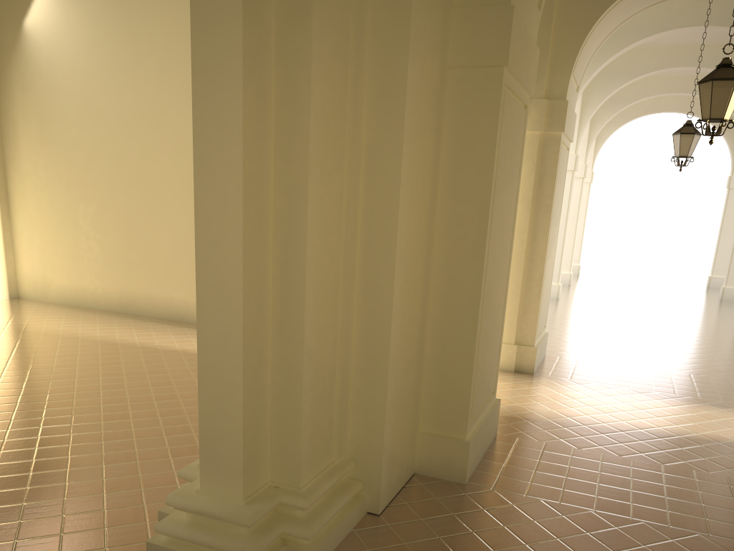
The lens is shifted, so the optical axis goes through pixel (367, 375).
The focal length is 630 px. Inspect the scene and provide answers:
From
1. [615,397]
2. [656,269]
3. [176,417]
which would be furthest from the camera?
[656,269]

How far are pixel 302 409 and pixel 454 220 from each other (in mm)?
2227

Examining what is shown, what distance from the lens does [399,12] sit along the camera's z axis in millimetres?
4209

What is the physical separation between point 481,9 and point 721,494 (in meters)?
4.79

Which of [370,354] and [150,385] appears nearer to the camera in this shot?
[370,354]

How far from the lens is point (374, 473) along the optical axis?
511 centimetres

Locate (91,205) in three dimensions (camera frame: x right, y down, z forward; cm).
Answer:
(-550, -339, 1252)

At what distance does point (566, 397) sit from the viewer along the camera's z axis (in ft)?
28.8

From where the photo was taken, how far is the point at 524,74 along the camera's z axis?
558cm

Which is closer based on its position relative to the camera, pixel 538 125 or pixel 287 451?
pixel 287 451

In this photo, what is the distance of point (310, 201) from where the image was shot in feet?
13.1

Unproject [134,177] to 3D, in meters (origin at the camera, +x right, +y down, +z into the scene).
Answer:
(-4.44, -3.78, 11.97)

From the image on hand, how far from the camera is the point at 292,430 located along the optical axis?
4401mm

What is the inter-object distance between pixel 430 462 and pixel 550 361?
5.56 meters

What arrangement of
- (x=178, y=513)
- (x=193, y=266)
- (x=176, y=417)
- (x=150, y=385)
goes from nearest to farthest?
(x=178, y=513) → (x=176, y=417) → (x=150, y=385) → (x=193, y=266)

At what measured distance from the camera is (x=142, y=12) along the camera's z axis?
11093mm

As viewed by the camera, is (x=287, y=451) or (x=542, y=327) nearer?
(x=287, y=451)

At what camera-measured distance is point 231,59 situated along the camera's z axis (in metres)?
3.55

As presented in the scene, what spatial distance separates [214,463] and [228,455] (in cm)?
14

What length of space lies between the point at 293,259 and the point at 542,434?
169 inches

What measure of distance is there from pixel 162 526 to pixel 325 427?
52.9 inches

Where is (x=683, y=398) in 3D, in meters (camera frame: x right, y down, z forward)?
(4.54, 0.33, 9.01)

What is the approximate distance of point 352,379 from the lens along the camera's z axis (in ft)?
16.4
